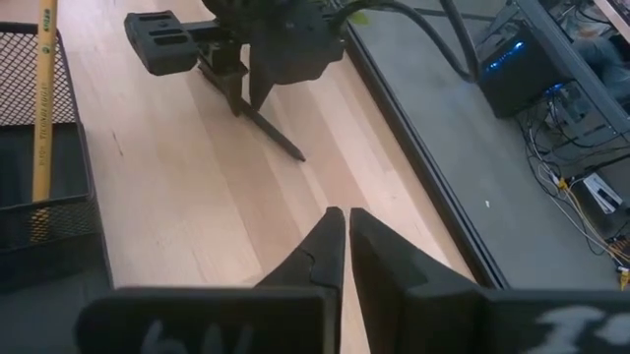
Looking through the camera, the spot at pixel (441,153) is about 82 in away.
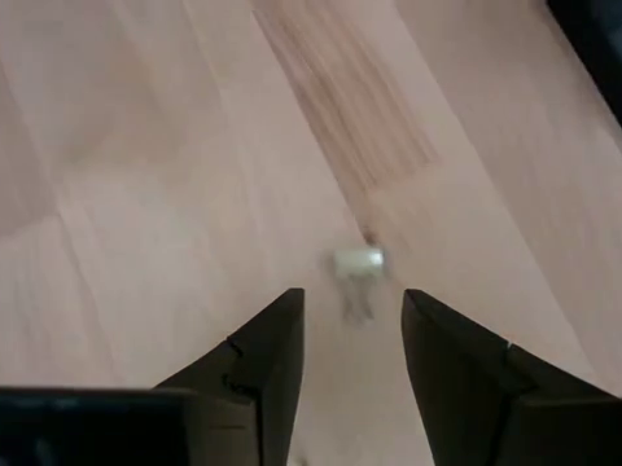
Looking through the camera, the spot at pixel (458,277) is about 6 in away.
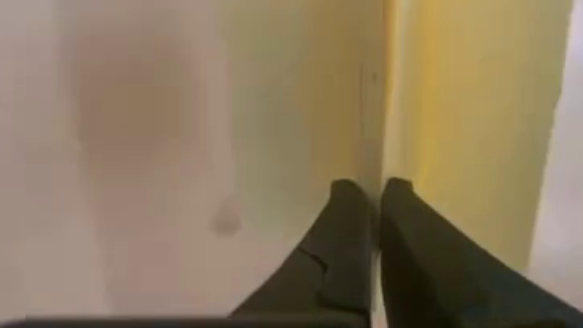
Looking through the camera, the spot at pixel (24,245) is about 7 in away.
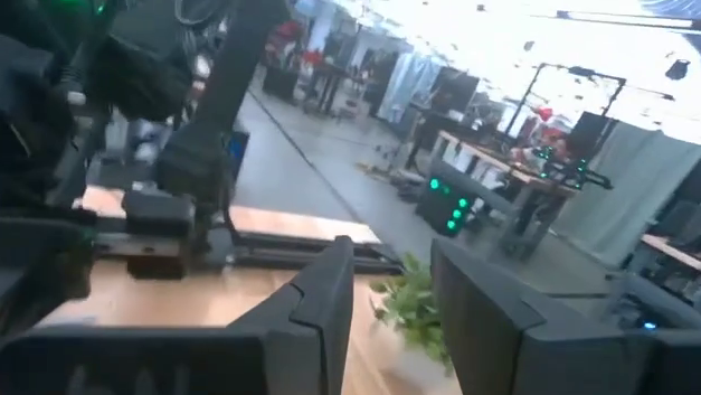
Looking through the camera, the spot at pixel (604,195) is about 152 in away.
